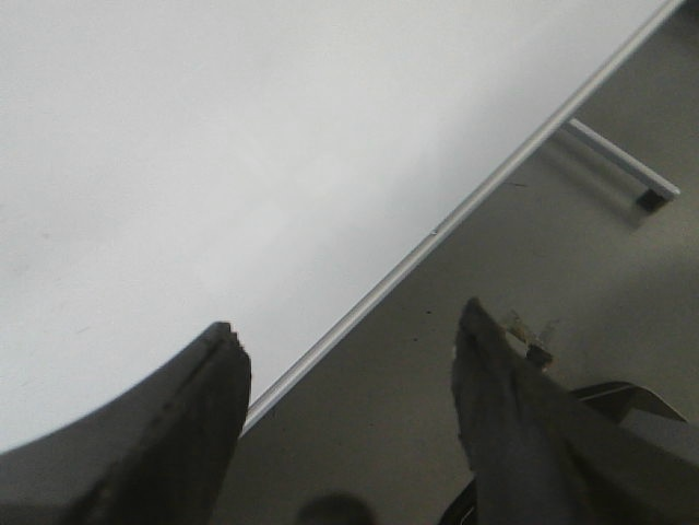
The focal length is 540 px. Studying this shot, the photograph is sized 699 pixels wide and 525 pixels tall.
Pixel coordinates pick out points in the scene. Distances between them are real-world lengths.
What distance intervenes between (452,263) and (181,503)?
104.0 cm

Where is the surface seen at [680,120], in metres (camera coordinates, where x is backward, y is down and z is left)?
(-1.208, -0.265, -0.735)

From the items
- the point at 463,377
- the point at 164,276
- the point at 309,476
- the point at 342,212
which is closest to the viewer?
the point at 463,377

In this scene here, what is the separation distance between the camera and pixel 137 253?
0.356 metres

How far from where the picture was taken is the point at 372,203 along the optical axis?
443mm

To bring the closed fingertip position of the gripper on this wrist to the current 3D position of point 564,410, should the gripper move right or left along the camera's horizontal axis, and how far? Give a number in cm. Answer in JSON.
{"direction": "right", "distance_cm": 3.1}

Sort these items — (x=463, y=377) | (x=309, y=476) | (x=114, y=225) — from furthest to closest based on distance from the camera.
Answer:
(x=309, y=476)
(x=114, y=225)
(x=463, y=377)

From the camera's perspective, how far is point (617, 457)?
6.6 centimetres

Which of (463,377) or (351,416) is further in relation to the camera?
(351,416)

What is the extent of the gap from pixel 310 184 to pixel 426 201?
11.4 centimetres

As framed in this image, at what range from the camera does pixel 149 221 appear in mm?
353

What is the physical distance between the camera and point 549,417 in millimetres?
76

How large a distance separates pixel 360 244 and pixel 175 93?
0.189 m

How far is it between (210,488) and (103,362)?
0.311 metres

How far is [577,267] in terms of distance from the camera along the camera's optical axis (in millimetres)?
1086

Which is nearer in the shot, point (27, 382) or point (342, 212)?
point (27, 382)

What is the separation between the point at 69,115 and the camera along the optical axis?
0.306m

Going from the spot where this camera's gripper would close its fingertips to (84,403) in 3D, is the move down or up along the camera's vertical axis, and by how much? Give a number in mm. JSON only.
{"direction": "down", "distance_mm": 78}

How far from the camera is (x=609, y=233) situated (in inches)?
43.91

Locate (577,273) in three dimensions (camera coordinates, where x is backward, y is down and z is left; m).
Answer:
(-1.080, 0.067, -0.453)

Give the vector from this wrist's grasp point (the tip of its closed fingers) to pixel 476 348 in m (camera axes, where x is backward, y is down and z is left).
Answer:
(0.016, -0.013, -0.024)

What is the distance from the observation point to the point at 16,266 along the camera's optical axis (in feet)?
1.039

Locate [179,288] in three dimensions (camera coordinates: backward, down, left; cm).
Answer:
(-38.2, 3.4, 12.1)

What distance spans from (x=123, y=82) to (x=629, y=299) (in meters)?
1.018

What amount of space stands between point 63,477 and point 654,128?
1.374m

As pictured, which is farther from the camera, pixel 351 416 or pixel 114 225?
pixel 351 416

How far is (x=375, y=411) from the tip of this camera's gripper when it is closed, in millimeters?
900
